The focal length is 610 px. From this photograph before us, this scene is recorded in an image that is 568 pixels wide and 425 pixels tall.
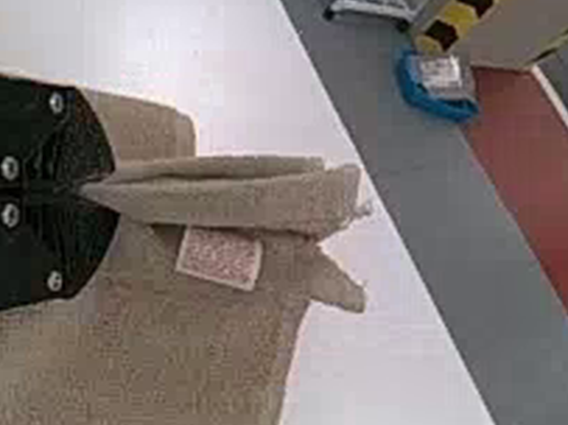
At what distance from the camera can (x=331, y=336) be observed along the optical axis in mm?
389

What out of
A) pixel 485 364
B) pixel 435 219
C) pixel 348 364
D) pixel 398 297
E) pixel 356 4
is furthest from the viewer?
pixel 356 4

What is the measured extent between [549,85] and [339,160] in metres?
2.77

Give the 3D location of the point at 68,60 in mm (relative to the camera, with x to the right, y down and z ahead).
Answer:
(-138, -98, 394)

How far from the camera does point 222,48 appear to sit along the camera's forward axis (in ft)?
1.56

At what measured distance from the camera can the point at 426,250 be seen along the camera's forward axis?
69.52 inches

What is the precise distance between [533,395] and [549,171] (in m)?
1.07

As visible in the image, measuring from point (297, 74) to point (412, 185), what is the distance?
4.701 ft

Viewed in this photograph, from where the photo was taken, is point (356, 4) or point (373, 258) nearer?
point (373, 258)

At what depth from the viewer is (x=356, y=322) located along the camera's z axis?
1.334 feet

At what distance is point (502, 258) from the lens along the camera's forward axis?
1934 millimetres

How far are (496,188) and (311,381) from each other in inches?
75.96

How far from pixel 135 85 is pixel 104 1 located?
0.08 meters

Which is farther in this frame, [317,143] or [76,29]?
[317,143]

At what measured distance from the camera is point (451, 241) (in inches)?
72.79

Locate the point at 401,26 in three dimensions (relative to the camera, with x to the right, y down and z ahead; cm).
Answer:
(46.7, -73.9, 235.7)

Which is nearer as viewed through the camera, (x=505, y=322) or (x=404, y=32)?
(x=505, y=322)

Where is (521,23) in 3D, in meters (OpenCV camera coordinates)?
(0.953, -0.757, 2.347)

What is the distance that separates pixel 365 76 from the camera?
207.1 cm

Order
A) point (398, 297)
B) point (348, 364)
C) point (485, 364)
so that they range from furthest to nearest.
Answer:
point (485, 364)
point (398, 297)
point (348, 364)

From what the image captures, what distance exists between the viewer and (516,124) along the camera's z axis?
8.156 feet

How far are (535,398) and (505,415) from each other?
0.15 m

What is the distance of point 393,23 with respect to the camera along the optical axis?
7.747ft
